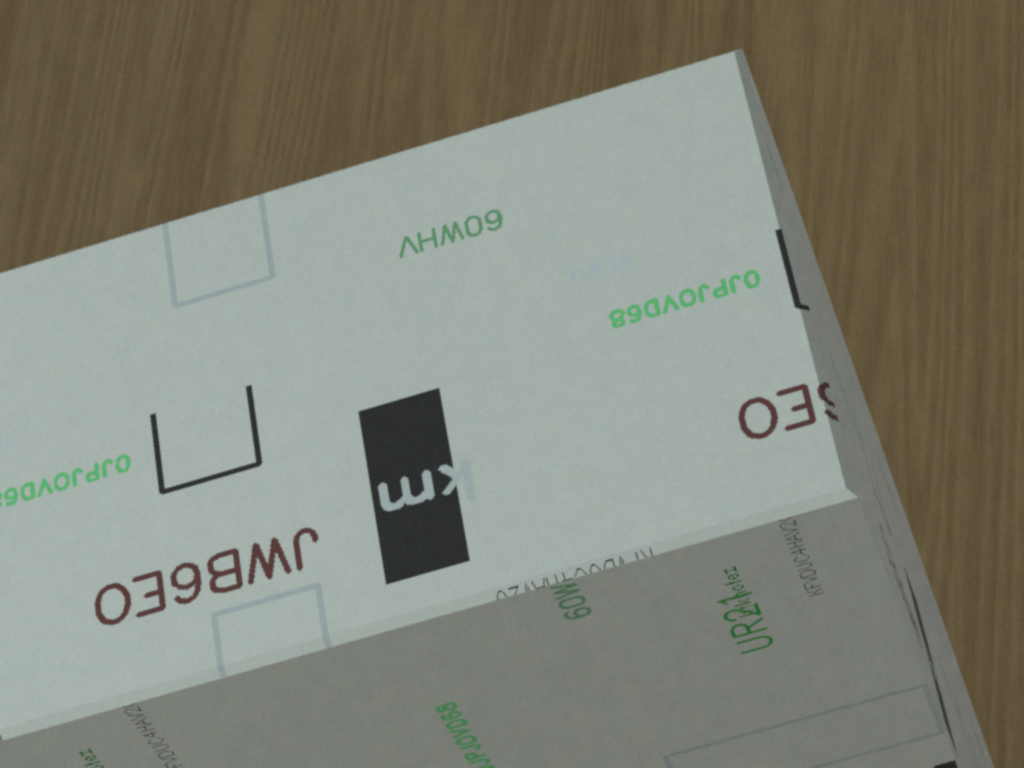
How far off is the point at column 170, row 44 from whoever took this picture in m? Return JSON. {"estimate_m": 0.774}
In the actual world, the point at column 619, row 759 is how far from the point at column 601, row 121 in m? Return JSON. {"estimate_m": 0.061}
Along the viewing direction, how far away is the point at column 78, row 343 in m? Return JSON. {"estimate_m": 0.343}
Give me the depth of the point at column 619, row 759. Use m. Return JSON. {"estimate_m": 0.341}
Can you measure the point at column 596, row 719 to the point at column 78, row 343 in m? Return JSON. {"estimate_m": 0.062}
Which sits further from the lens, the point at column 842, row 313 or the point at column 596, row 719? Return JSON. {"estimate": "point at column 842, row 313"}
